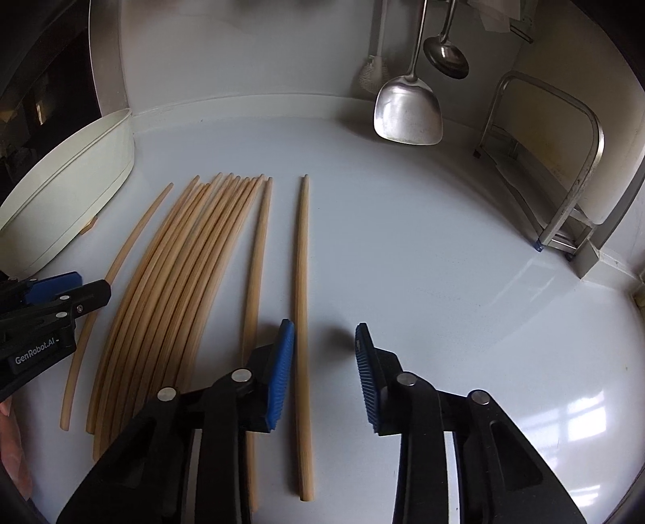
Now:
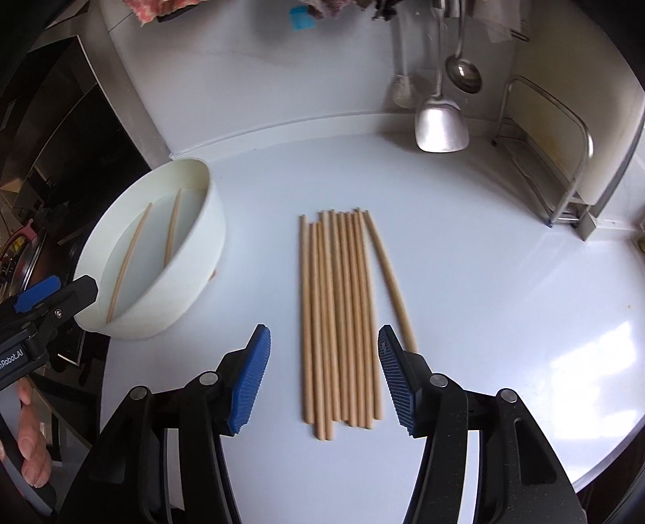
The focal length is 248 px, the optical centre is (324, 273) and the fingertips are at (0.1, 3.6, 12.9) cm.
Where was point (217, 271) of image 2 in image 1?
[94, 224]
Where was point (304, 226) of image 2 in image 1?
[190, 187]
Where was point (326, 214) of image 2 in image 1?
[222, 178]
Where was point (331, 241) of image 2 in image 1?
[208, 206]
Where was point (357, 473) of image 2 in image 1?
out of view
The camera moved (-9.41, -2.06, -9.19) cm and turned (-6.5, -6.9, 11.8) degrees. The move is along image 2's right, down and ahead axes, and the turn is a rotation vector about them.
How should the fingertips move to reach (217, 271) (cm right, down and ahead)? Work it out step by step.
In image 1: (94, 224)
Lens distortion: too large to triangulate
Depth by eye ≈ 28.9 cm
Right of the camera ≈ -13.4 cm
Down from the camera ≈ -0.2 cm
From the fingertips = (right, down, depth) − fingertips = (-13.4, -0.2, 28.9) − (0.1, 3.6, 12.9) = (-13.5, -3.8, 16.0) cm
Between the fingers? no
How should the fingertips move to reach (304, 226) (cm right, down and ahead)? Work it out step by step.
In image 1: (190, 187)
Lens distortion: too large to triangulate
Depth by eye ≈ 29.9 cm
Right of the camera = (x − centre x) × depth / focal length = (304 − 324) × 29.9 / 248 = -2.4 cm
Down from the camera = (y − centre y) × depth / focal length = (226 − 273) × 29.9 / 248 = -5.7 cm
From the fingertips = (right, down, depth) − fingertips = (-2.4, -5.7, 29.9) − (0.1, 3.6, 12.9) = (-2.5, -9.3, 17.0) cm
Between the fingers? no
